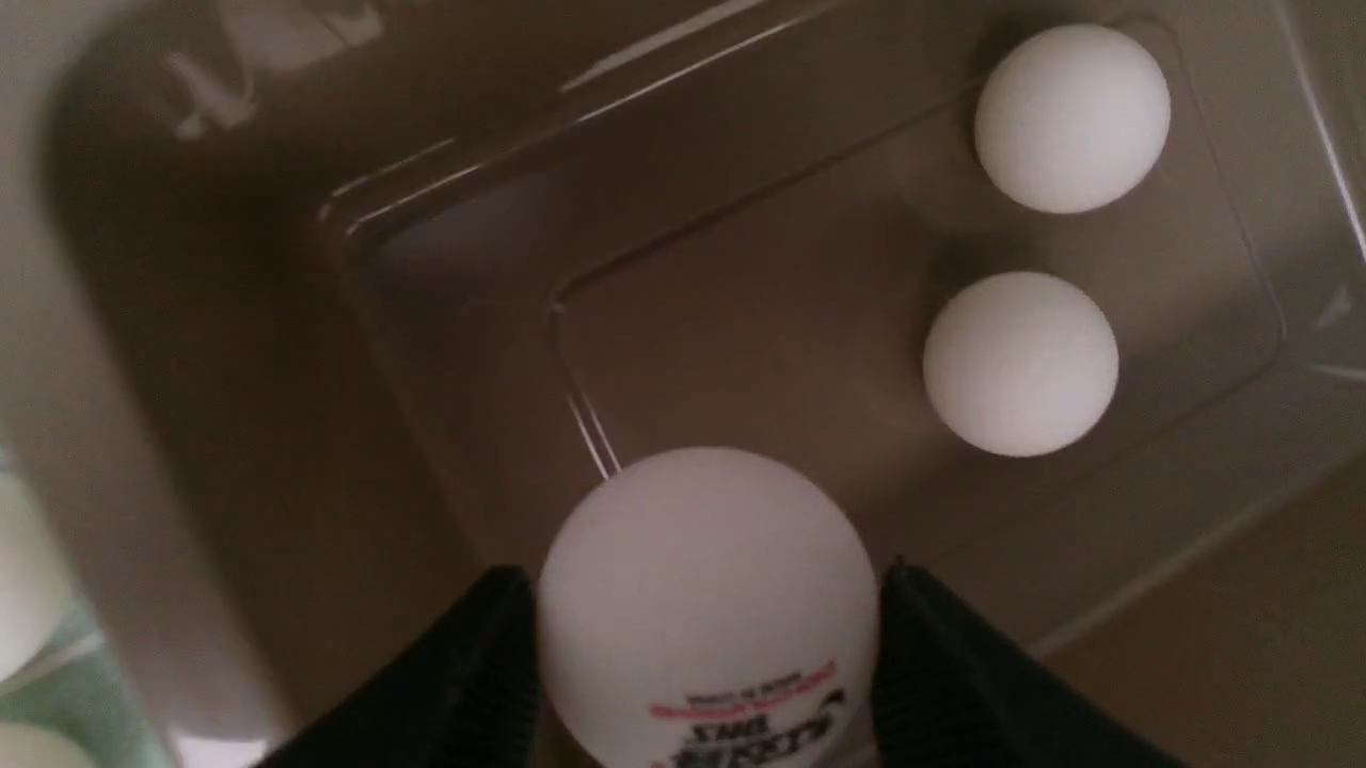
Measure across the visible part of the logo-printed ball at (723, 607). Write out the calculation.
True span: about 3.8 cm
Opposite edges: (538, 607), (878, 607)
Span in the image = 878 - 538 = 340 px
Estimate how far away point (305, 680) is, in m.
0.133
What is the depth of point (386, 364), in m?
0.197
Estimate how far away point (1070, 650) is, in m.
0.239
